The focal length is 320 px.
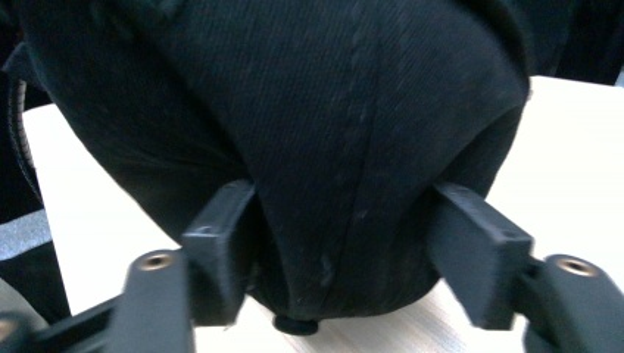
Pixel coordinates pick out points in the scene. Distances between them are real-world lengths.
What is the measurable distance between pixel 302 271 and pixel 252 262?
2.2 centimetres

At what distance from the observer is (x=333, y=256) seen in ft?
0.335

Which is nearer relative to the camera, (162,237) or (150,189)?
(150,189)

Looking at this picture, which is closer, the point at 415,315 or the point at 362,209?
the point at 362,209

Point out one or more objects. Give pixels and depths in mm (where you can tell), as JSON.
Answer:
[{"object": "crown", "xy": [317, 111], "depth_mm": 83}, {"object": "top button", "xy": [296, 324]}]

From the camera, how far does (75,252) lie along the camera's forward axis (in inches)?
9.59

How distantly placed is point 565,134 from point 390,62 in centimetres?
31.4

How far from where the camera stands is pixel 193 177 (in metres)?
0.096

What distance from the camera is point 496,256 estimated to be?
2.54 inches

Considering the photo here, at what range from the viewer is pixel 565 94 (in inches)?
14.76

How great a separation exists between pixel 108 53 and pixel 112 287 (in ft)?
0.613

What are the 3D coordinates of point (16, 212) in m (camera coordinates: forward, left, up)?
(1.071, 0.992, -0.118)

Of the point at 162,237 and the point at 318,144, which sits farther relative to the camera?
the point at 162,237

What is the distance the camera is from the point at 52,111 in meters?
0.515

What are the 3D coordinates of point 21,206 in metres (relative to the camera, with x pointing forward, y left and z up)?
(1.074, 0.980, -0.099)

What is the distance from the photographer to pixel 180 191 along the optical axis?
9.9 centimetres

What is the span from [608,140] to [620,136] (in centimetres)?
1.6

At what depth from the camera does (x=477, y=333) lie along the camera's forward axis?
0.161 metres
